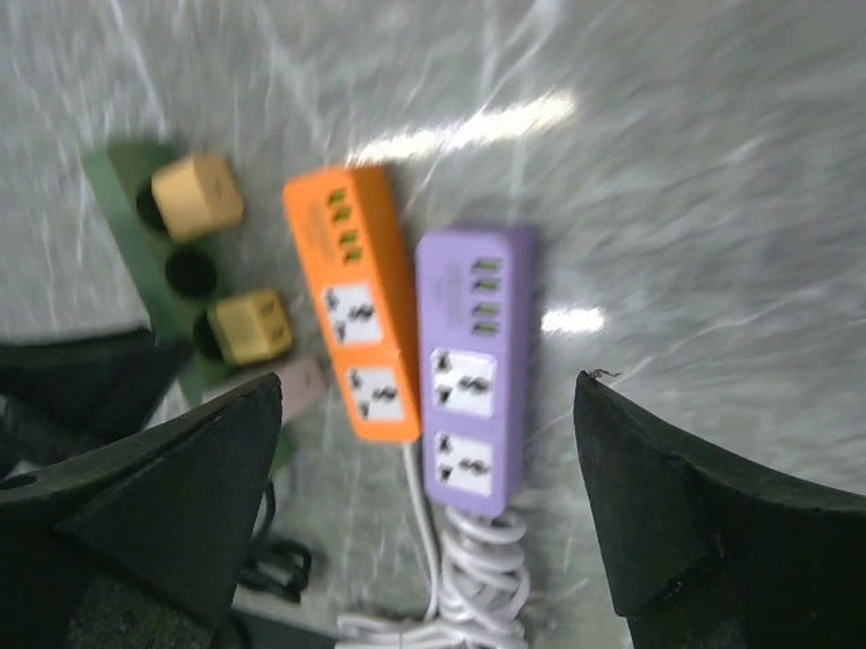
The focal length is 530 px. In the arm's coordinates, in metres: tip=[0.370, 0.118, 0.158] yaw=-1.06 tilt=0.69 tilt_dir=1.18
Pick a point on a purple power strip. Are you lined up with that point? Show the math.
Purple power strip: pixel (474, 269)
Spot straight below the gripper: (563, 271)
Error right in the picture: about -0.034 m
Error up in the picture: about 0.004 m
Picture right, in the arm's axes = (cos(yaw), sin(yaw)) = (cos(-1.06), sin(-1.06)) = (0.489, -0.872)
Picture up, in the arm's axes = (-sin(yaw), cos(yaw)) = (0.872, 0.489)
Move = error right * picture right + error up * picture up = -0.034 * (0.489, -0.872) + 0.004 * (0.872, 0.489) = (-0.013, 0.032) m
Target = tip + move = (0.370, 0.118) + (-0.013, 0.032) = (0.357, 0.150) m
Distance to move = sqrt((-0.013)^2 + 0.032^2) = 0.035 m
Lined up (within 0.02 m)? 0.035 >= 0.02, so no
